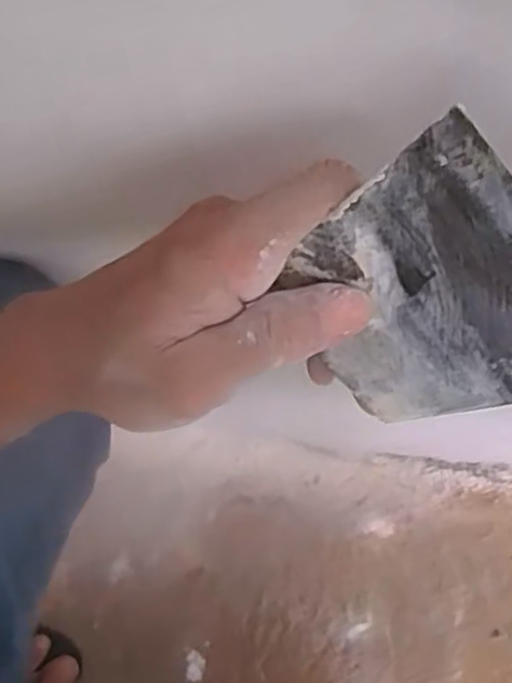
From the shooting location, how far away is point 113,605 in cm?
70.9

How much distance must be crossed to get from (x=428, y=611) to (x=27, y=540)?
47.1 centimetres

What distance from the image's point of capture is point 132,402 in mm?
238

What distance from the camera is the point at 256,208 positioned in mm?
214

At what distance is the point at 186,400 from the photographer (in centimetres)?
23.0

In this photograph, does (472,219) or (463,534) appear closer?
(472,219)

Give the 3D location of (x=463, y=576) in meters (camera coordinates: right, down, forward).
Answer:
(0.217, 0.246, 0.721)

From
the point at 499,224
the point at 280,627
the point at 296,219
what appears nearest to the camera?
the point at 499,224

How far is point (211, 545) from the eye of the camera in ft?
2.383

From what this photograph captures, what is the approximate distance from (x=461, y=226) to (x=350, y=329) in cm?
5.0

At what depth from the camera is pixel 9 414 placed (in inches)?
10.40

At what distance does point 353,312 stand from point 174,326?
0.055m

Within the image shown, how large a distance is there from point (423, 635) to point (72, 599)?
13.89 inches

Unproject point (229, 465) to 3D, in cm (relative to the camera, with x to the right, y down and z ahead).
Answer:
(-2.7, 13.2, 75.6)

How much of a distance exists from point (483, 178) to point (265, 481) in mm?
606

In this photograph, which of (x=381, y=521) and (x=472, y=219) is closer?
(x=472, y=219)

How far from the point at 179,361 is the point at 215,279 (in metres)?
0.028

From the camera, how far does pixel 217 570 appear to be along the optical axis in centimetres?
72.1

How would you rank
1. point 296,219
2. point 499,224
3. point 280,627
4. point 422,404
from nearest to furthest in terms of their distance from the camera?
point 499,224, point 296,219, point 422,404, point 280,627

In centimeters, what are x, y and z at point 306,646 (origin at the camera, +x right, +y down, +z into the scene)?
(5.0, 30.5, 69.5)

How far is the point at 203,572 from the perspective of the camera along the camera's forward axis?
2.361 ft

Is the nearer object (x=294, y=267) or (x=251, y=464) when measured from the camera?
(x=294, y=267)

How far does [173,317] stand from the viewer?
0.220m
